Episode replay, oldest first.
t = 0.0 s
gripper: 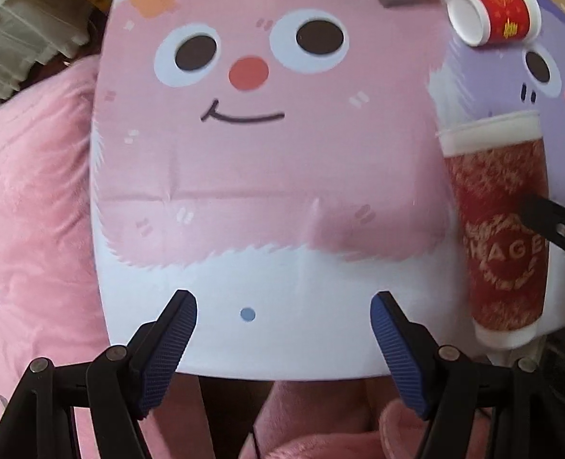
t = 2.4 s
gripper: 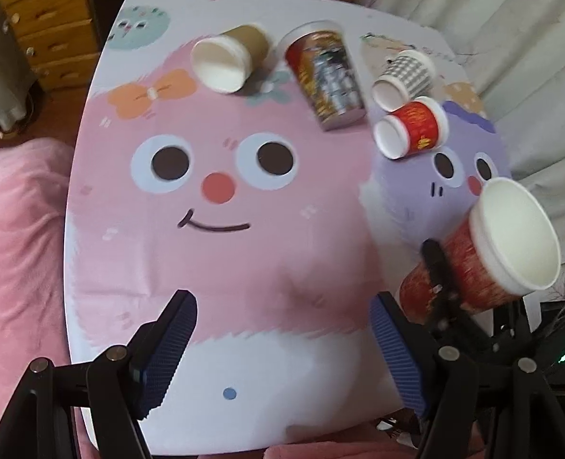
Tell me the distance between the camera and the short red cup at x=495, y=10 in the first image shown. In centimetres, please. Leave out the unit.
15.0
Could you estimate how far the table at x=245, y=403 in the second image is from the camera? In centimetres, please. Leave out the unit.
25.5
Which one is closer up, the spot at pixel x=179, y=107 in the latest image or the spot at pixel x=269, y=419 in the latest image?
spot at pixel x=269, y=419 in the latest image
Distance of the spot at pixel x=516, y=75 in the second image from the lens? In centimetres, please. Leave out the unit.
38.3
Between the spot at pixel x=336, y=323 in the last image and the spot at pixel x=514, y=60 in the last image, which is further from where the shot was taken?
spot at pixel x=514, y=60 in the last image
